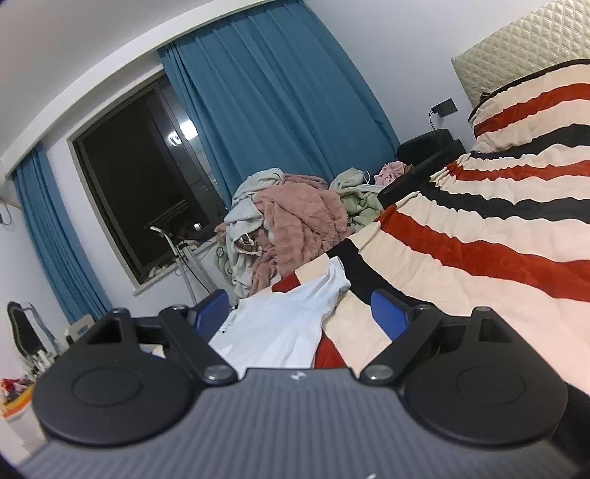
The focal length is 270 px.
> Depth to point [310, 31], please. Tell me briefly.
Roughly 1.89 m.
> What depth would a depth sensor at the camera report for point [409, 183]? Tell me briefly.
1.33 m, roughly.
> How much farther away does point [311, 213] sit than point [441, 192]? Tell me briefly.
0.60 m.
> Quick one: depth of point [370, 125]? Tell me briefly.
2.04 m from the camera.
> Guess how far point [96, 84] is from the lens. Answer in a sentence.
Point [96, 84] sits about 1.45 m away.
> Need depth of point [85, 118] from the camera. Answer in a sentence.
I'd say 1.63 m.
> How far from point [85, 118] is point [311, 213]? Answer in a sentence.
I get 2.05 m.
